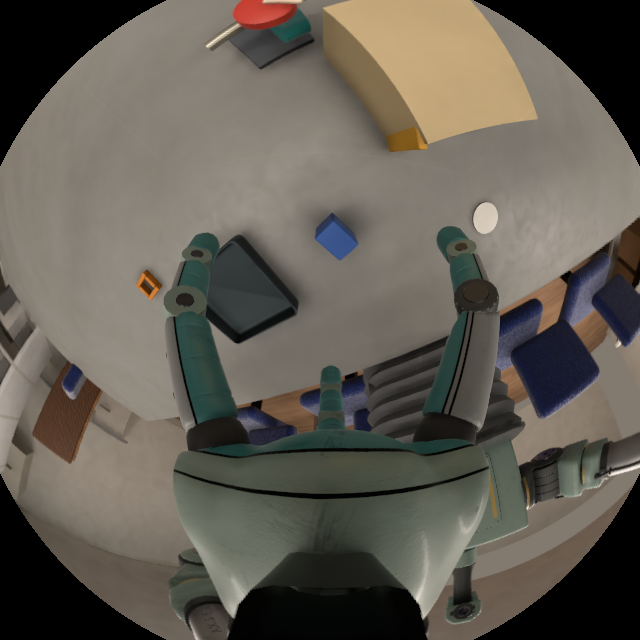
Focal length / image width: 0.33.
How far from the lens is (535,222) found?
7.70 inches

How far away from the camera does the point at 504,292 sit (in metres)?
0.293

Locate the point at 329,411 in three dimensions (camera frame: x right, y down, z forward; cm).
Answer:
(0.7, 6.3, 13.8)

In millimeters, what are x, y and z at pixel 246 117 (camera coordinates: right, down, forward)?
(-82, -225, 151)

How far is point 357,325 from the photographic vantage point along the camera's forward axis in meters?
0.356

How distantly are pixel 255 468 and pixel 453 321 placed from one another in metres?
0.410

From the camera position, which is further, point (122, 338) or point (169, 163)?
point (122, 338)

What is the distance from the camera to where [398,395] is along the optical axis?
372mm

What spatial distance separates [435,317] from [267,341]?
30.8 centimetres

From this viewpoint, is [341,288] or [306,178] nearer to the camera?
[306,178]

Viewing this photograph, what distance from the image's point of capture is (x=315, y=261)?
11.02 inches

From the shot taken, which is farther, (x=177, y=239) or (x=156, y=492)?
(x=156, y=492)

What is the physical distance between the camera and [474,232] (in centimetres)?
23.2

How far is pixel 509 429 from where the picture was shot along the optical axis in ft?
0.669

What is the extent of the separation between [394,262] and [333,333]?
16.0 centimetres

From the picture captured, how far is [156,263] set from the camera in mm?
274

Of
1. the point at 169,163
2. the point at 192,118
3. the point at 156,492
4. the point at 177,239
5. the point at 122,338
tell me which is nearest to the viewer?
the point at 192,118

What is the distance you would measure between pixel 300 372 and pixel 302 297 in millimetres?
199

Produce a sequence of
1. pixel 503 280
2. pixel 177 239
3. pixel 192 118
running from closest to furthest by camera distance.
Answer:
pixel 192 118, pixel 177 239, pixel 503 280

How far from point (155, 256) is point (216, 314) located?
0.149m

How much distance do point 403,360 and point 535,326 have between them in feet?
2.938

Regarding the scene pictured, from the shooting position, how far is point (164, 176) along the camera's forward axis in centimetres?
18.5

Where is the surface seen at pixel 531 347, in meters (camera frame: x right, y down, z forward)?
(1.018, 0.132, 0.663)
